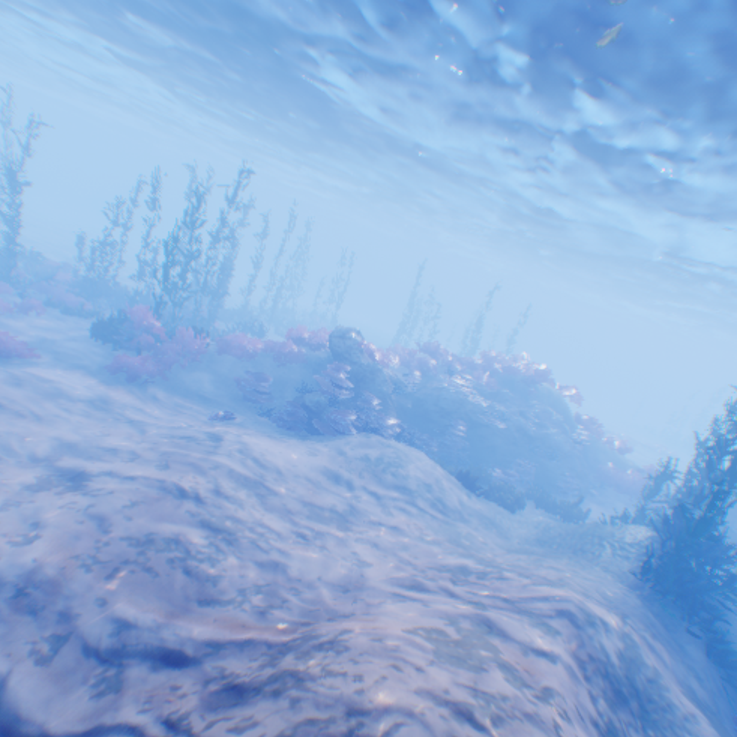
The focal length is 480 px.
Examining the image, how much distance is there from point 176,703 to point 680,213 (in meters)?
25.1

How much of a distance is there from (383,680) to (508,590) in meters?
4.39

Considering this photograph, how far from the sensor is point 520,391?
24.8 metres

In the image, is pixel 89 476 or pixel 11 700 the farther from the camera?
pixel 89 476

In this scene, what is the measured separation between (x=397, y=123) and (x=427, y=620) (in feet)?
74.8

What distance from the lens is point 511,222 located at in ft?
121

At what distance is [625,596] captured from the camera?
9.60m

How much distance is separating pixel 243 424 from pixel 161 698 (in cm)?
1154

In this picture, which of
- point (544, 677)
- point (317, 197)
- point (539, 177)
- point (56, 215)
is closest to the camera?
point (544, 677)

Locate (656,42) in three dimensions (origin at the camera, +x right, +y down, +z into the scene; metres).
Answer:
(6.26, -7.02, 11.43)

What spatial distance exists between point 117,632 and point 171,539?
183 cm

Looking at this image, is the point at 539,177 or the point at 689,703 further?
the point at 539,177

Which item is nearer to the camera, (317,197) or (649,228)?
(649,228)

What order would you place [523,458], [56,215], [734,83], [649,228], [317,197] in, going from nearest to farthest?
[734,83] < [523,458] < [649,228] < [56,215] < [317,197]

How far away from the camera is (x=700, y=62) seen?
37.9 feet

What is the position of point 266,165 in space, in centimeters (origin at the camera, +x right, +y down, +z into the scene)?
(-1128, -2185, 5442)

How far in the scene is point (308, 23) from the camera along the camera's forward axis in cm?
1654

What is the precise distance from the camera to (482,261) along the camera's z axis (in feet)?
242

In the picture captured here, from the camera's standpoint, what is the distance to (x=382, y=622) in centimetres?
576

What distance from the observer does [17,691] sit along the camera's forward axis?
4.63m

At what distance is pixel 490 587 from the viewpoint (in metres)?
7.81

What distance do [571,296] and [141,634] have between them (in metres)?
81.0

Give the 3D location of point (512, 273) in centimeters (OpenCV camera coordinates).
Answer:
(2176, -1395, 7556)
